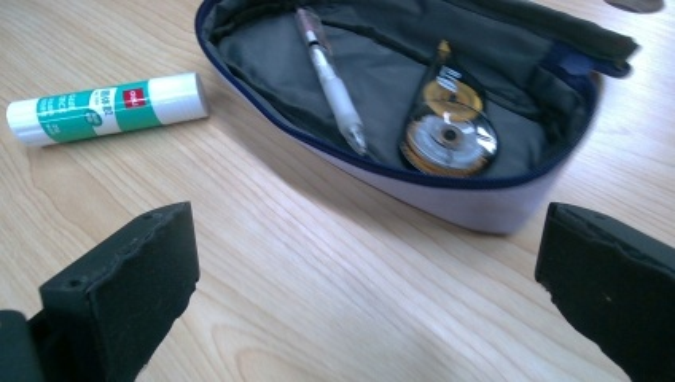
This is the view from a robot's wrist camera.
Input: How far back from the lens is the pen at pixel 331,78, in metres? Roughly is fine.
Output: approx. 0.19 m
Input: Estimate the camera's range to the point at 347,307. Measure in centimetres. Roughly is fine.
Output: approx. 15 cm
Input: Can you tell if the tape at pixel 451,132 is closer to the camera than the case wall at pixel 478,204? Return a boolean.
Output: false
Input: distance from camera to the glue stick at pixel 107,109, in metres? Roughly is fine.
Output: approx. 0.18 m
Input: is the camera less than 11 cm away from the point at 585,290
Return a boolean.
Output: true
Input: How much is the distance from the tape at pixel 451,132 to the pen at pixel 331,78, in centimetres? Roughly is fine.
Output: approx. 7 cm
